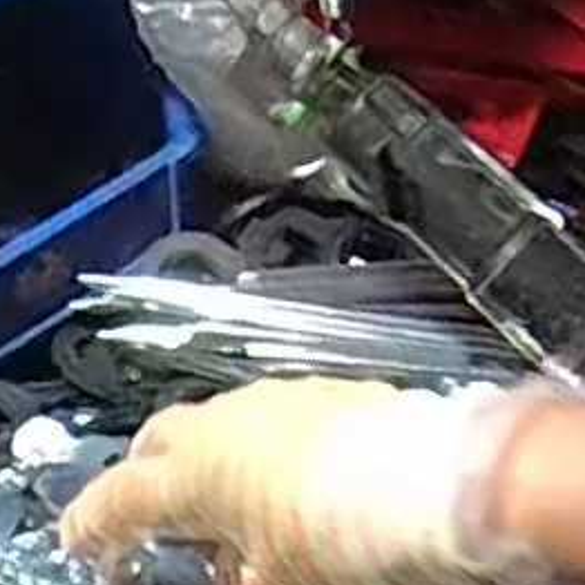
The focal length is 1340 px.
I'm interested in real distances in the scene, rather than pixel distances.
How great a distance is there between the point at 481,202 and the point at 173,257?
182 mm

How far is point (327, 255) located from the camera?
2.053 feet

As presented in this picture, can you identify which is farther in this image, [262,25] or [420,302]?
[420,302]

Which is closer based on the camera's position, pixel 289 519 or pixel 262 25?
pixel 289 519

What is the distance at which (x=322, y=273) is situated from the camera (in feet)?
1.973

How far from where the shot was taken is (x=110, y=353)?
57.5 cm

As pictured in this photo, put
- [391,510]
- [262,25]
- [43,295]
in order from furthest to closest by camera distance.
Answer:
[43,295] > [262,25] > [391,510]

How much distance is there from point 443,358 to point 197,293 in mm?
116

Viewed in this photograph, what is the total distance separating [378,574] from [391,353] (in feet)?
0.595

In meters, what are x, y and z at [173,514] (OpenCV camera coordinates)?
(-0.035, 0.066, 0.397)

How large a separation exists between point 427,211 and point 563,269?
0.053m

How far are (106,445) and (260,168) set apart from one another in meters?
0.176

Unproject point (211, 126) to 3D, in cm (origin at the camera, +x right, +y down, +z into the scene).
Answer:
(-3.7, -7.7, 62.4)

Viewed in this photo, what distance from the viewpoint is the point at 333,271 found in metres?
0.607

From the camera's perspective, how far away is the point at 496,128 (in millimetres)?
690

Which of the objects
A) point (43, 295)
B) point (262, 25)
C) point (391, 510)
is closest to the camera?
point (391, 510)

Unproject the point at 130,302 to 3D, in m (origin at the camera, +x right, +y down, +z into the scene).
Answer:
(-0.069, 0.004, 0.578)

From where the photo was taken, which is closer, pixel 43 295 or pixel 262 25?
pixel 262 25

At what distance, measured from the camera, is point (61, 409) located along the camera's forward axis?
0.554 m

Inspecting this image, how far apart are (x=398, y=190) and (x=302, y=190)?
153mm

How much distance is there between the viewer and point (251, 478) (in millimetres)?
389

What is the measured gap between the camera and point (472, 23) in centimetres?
76.2

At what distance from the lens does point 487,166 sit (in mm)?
492
